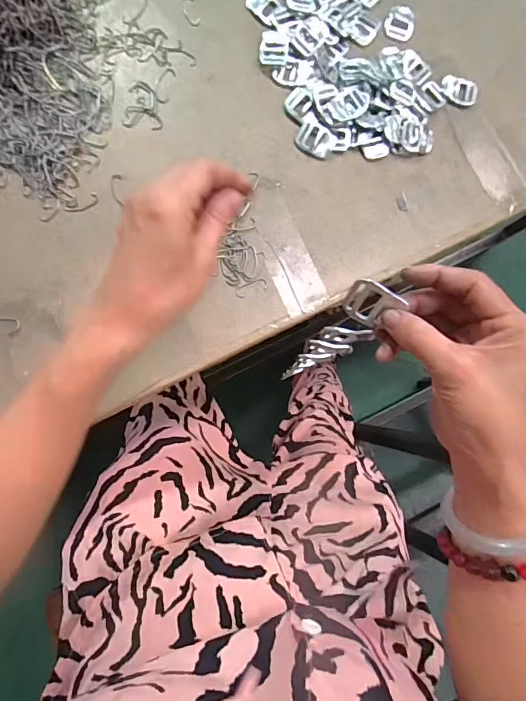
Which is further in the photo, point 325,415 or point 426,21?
point 325,415

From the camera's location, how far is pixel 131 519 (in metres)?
0.450

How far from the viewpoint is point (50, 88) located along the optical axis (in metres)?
0.423

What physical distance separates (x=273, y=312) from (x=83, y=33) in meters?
0.339

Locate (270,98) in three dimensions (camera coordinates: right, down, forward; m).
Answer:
(0.008, -0.261, 0.449)

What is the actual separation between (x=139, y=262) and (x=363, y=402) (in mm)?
885

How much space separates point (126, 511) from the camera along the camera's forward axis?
45.9 centimetres

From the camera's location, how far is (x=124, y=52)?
43.9 centimetres

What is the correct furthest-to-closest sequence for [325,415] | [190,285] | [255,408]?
[255,408] → [325,415] → [190,285]

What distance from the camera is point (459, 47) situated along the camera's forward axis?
1.618 ft

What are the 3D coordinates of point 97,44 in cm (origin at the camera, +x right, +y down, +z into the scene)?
(-16.7, -30.9, 43.7)

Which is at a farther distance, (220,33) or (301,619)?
(220,33)

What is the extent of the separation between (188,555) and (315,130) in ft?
1.382

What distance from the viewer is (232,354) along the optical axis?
41.4 cm

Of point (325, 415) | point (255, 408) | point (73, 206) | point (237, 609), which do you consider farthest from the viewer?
point (255, 408)

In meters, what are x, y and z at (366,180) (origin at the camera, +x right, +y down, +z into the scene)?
(0.107, -0.176, 0.451)

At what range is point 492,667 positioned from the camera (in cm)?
27.4

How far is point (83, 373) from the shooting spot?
0.815ft

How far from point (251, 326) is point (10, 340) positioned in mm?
220

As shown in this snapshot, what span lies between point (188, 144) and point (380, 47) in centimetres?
23.7

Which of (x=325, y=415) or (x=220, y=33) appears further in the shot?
(x=325, y=415)

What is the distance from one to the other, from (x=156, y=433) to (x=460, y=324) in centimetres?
40.3

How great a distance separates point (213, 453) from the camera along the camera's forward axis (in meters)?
0.568
